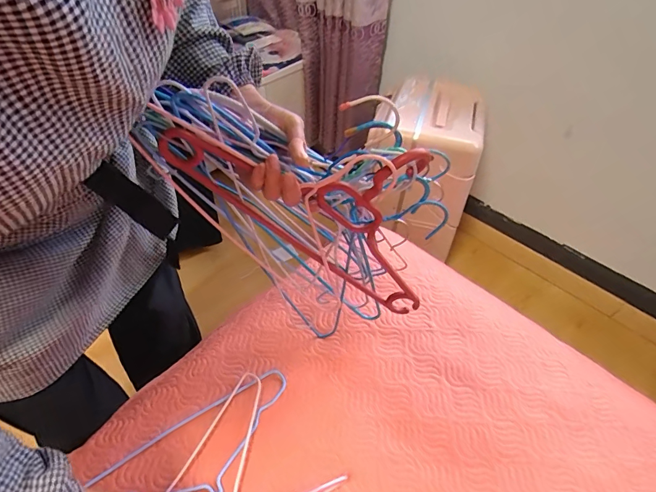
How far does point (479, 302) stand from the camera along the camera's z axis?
682 mm

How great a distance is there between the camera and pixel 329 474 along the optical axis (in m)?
0.49

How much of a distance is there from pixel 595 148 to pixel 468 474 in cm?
91.3

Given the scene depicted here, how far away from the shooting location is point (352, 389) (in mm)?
572

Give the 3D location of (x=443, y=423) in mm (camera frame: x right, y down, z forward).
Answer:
(155, 242, 544)

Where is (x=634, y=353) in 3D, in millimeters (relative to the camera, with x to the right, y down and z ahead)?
(933, 329, 1269)

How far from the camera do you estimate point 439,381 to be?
58.0cm

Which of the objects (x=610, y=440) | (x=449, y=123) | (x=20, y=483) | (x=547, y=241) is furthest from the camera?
(x=547, y=241)

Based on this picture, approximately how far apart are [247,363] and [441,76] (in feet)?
3.59

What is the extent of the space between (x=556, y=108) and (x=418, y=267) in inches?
31.69

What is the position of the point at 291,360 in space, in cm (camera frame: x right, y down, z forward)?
(-5.8, 17.6, 59.7)

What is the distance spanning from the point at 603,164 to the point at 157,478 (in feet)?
3.92

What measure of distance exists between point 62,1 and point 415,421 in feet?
1.86

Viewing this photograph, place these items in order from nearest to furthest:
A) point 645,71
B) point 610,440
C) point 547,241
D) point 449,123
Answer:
point 610,440 → point 645,71 → point 449,123 → point 547,241

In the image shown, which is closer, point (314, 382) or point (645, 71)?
point (314, 382)

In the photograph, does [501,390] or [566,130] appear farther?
[566,130]

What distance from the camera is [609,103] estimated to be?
3.055ft

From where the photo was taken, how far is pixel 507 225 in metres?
1.40

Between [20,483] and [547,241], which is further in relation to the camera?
[547,241]

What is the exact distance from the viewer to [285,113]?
41.5 cm

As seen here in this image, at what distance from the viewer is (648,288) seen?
45.41 inches

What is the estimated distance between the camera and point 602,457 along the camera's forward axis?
1.722 ft

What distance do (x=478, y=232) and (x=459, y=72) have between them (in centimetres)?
56.6
